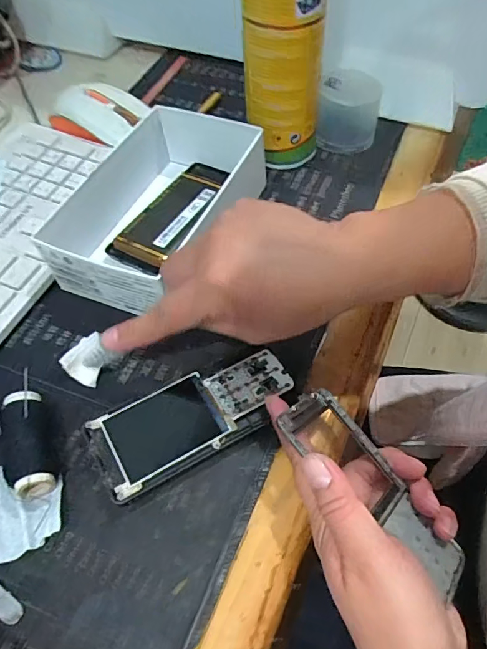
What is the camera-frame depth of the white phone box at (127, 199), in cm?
36.1
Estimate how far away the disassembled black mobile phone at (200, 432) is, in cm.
29.0
